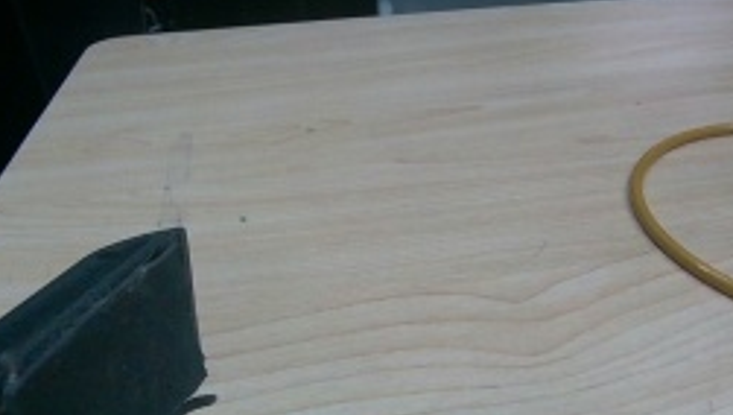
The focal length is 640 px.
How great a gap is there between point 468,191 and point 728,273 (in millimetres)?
108

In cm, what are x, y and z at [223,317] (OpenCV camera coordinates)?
(-4.7, 3.7, 21.5)

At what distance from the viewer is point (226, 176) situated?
0.30 metres

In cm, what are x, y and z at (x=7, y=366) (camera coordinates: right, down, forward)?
(-3.3, 1.5, 6.1)

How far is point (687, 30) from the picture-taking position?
0.45 meters

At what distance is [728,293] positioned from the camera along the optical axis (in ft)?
0.66

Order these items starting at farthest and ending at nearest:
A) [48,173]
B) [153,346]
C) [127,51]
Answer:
[127,51], [48,173], [153,346]

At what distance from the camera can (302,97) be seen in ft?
1.23

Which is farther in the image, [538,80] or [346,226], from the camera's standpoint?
[538,80]

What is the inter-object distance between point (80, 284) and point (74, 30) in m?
1.45

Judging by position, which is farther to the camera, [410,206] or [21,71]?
[21,71]

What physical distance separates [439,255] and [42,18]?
4.317 feet

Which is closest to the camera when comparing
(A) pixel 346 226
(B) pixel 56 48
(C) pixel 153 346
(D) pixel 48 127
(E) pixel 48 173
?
(C) pixel 153 346

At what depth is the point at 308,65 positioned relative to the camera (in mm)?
425

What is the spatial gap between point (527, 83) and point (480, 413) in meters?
0.25

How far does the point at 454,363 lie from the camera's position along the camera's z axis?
7.35 inches

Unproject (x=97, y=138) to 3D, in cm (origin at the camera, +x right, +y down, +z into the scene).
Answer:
(-13.7, -3.5, 34.5)

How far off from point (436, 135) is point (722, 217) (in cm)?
14.0

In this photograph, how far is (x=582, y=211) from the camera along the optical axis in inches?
9.90

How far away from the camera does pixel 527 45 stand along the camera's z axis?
436mm

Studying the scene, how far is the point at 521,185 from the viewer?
10.77 inches

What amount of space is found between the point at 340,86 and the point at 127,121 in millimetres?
120

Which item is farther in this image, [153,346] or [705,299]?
[705,299]
